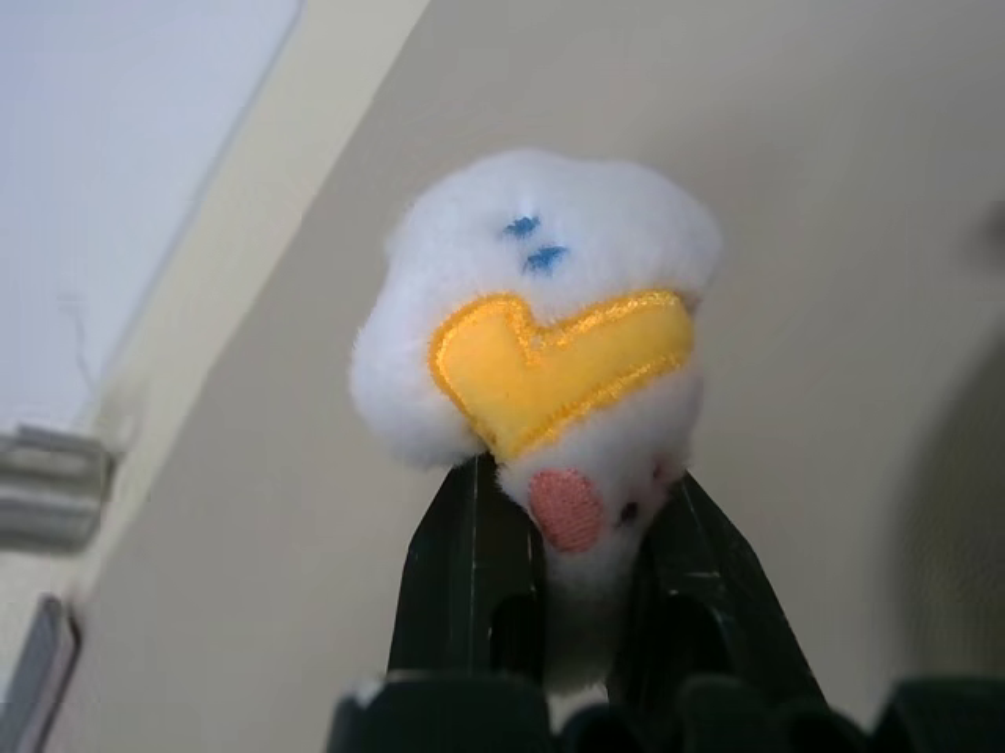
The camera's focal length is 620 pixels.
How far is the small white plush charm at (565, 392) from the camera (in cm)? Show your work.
True span ≈ 4.2 cm
Endpoints: (365, 324), (690, 435)
Span in the image = sqrt((690 - 365)^2 + (435 - 324)^2) = 343 px
Depth = focal length * true span / span in the image = 620 * 4.2 / 343 = 7.6 cm
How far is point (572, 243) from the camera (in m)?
0.071
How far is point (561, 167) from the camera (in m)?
0.080
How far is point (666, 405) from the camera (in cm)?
6.6
